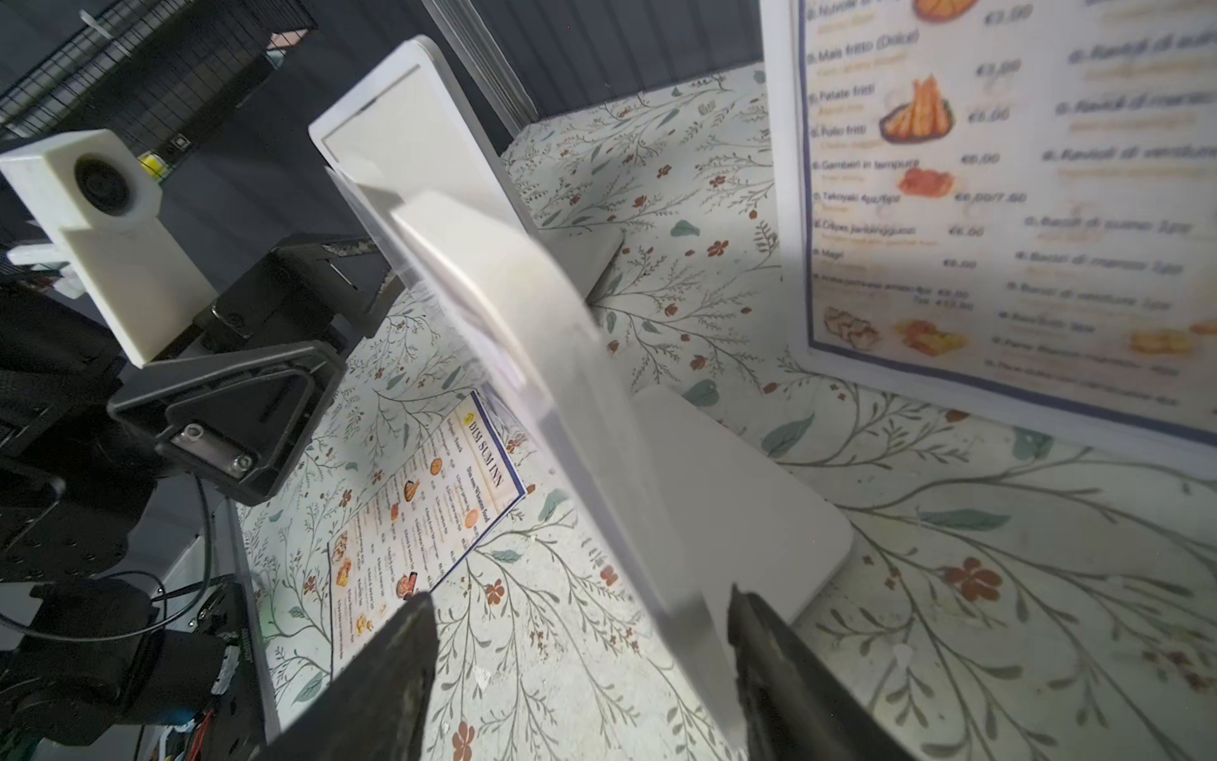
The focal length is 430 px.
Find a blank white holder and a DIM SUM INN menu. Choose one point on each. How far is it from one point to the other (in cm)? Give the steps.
Blank white holder: pixel (703, 516), depth ≈ 23.6 cm
DIM SUM INN menu: pixel (412, 532), depth ≈ 35.6 cm
Difference across the image ≈ 21.7 cm
Depth difference = 35.6 − 23.6 = 12.0 cm
Total distance = √(difference across the image² + depth difference²) = √(21.7² + 12.0²) = 24.8 cm
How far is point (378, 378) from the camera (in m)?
0.541
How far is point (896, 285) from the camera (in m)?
0.192
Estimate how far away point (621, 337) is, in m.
0.341
